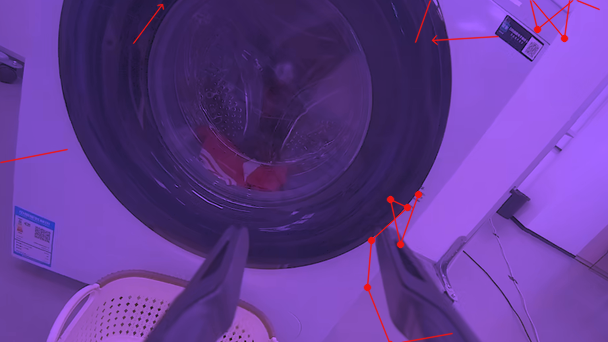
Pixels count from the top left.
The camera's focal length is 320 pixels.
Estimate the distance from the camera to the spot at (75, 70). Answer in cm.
39.2 centimetres
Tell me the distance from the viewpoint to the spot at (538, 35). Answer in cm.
38.3 centimetres
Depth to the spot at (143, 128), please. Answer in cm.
43.8 centimetres
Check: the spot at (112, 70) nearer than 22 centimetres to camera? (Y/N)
N
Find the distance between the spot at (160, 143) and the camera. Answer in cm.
45.7 centimetres
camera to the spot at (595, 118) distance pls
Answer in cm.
258.2 centimetres
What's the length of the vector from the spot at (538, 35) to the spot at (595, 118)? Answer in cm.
309.7 centimetres
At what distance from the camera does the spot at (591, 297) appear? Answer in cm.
222.6 centimetres
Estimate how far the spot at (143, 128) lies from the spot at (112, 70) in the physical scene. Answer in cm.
7.5 centimetres
